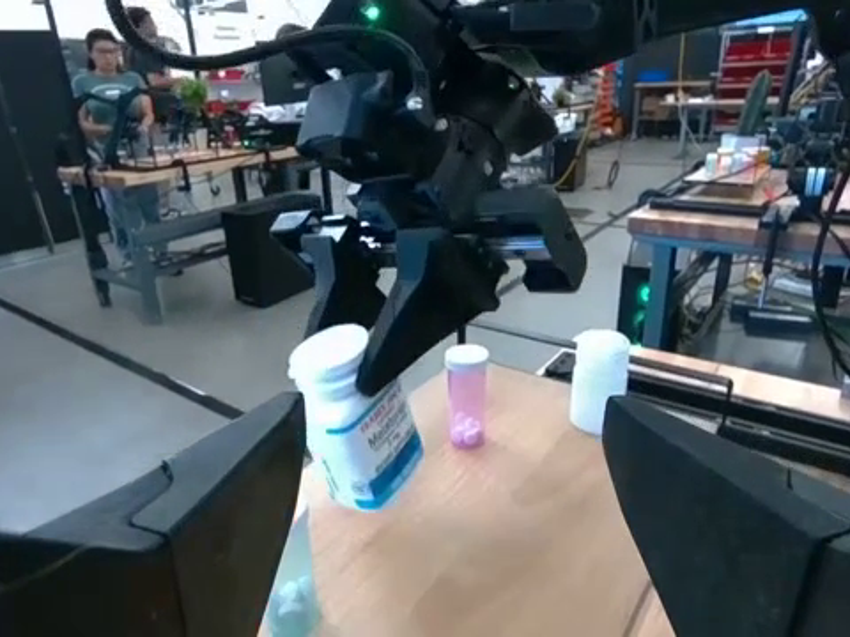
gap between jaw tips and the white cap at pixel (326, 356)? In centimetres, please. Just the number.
16.6

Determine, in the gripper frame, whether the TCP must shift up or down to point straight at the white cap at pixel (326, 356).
down

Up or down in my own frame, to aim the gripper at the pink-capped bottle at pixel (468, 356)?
down

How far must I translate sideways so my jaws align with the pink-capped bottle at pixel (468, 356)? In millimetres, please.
right: 22

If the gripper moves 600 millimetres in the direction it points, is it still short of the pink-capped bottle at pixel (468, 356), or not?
No.

